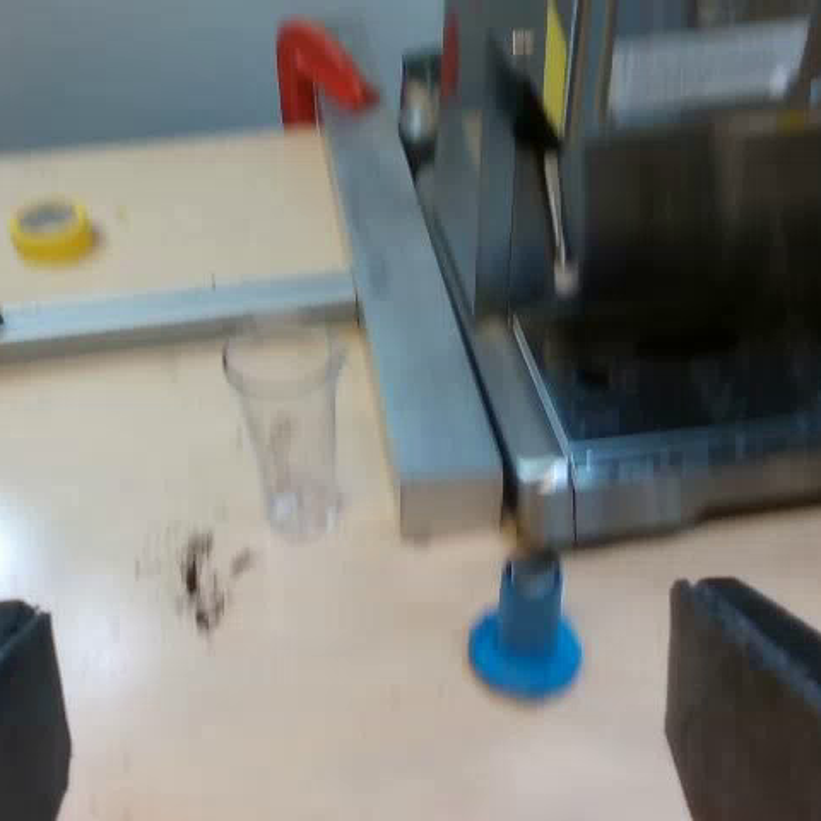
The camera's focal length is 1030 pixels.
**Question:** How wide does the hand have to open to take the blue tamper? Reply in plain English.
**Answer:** The real width of the blue tamper is roughly 4.4 centimetres.

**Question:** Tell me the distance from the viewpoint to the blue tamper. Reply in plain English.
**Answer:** The camera sees the blue tamper at a depth of 45.4 centimetres.

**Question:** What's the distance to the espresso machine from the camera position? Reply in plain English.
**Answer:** The espresso machine lies at roughly 52.3 centimetres from the camera.

